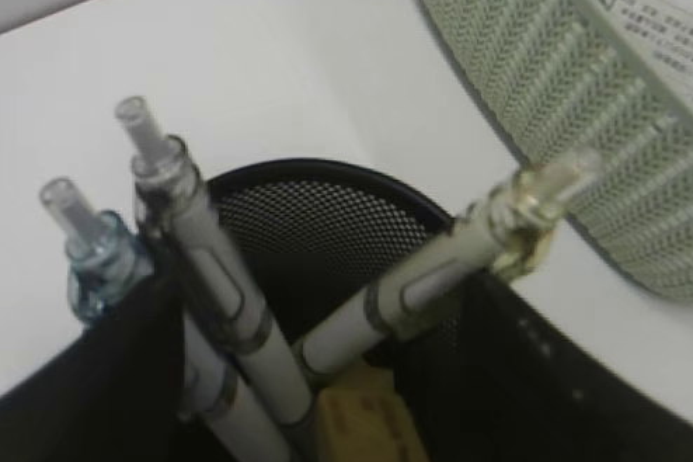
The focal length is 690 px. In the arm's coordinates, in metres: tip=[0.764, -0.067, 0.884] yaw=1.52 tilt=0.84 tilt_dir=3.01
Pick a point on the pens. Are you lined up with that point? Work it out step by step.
Pens: at (226, 305)
Going straight down, the gripper lands at: (300, 375)
Error right in the picture: about -0.017 m
Error up in the picture: about 0.010 m
Picture right, in the arm's axes = (cos(yaw), sin(yaw)) = (cos(1.52), sin(1.52)) = (0.051, 0.999)
Picture up, in the arm's axes = (-sin(yaw), cos(yaw)) = (-0.999, 0.051)
Move = error right * picture right + error up * picture up = -0.017 * (0.051, 0.999) + 0.010 * (-0.999, 0.051) = (-0.011, -0.016) m
Target = tip + move = (0.764, -0.067) + (-0.011, -0.016) = (0.753, -0.083) m
Length of the move = sqrt((-0.011)^2 + (-0.016)^2) = 0.019 m
Lined up (within 0.02 m)? 0.019 < 0.02, so yes
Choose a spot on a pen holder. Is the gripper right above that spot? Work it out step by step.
Pen holder: at (331, 233)
Going straight down, the gripper lands at: (300, 375)
Error right in the picture: about 0.006 m
Error up in the picture: about 0.030 m
Picture right, in the arm's axes = (cos(yaw), sin(yaw)) = (cos(1.52), sin(1.52)) = (0.051, 0.999)
Picture up, in the arm's axes = (-sin(yaw), cos(yaw)) = (-0.999, 0.051)
Move = error right * picture right + error up * picture up = 0.006 * (0.051, 0.999) + 0.030 * (-0.999, 0.051) = (-0.030, 0.008) m
Target = tip + move = (0.764, -0.067) + (-0.030, 0.008) = (0.734, -0.059) m
Length of the move = sqrt((-0.030)^2 + 0.008^2) = 0.031 m
Lined up (within 0.02 m)? 0.031 >= 0.02, so no
